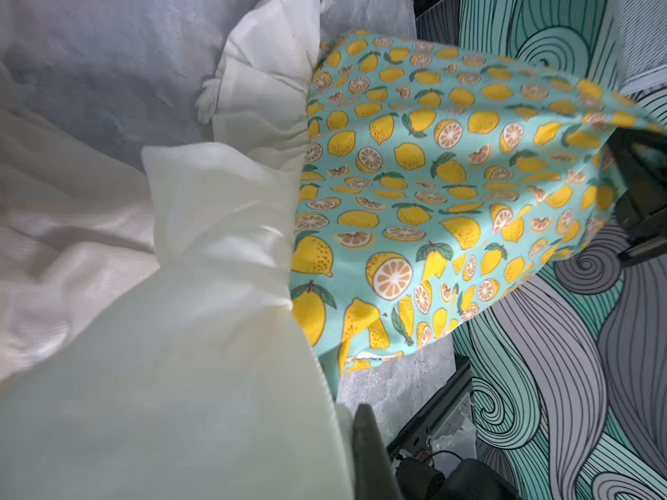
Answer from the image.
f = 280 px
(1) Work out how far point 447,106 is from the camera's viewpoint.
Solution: 231 mm
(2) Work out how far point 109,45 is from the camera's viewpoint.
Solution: 218 mm
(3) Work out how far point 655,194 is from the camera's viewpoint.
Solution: 194 mm
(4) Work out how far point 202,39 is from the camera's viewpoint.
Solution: 258 mm
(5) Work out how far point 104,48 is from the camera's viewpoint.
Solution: 215 mm
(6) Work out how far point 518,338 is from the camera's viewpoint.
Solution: 530 mm
